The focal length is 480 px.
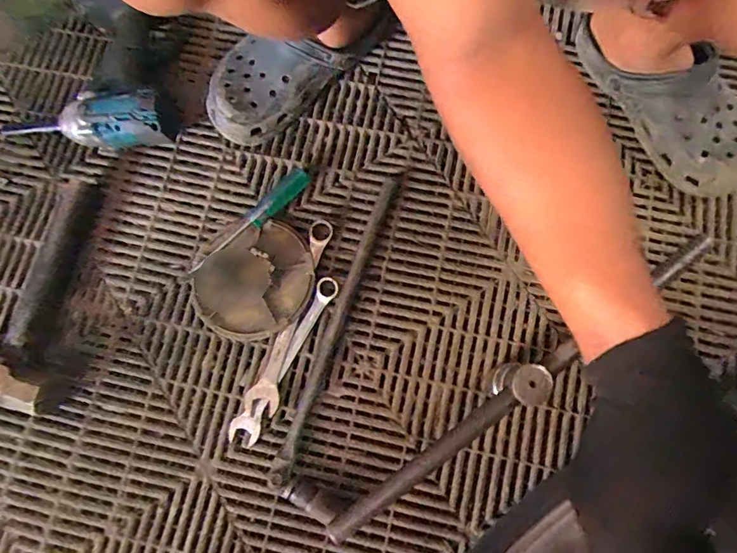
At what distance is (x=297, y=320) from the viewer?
0.534m

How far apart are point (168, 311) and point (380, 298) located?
246 mm

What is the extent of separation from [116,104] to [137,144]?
1.90 inches

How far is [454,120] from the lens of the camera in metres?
0.310

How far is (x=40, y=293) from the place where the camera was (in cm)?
53.8

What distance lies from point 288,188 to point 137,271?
0.203 m

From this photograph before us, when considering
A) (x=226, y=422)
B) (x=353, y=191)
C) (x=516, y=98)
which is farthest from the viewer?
(x=353, y=191)

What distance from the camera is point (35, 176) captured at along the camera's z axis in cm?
59.5

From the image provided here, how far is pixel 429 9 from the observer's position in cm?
26.6

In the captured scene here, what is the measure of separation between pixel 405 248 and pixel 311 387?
0.190m

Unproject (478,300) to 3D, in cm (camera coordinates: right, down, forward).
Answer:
(12.5, 2.8, 54.5)

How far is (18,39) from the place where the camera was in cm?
62.8

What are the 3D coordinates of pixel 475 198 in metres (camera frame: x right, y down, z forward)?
(0.127, -0.092, 0.570)

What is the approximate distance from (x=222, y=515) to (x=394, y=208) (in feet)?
1.257

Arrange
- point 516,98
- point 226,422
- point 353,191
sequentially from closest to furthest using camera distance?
point 516,98 < point 226,422 < point 353,191

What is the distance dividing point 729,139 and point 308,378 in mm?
519

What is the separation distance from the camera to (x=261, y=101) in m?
0.551

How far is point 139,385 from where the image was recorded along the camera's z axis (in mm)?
529

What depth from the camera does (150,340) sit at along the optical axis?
543 millimetres

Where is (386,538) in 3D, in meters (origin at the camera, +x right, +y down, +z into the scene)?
(0.019, 0.271, 0.494)

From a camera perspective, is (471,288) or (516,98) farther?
(471,288)

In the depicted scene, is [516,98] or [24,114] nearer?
[516,98]

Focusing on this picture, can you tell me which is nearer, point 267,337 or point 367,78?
point 267,337
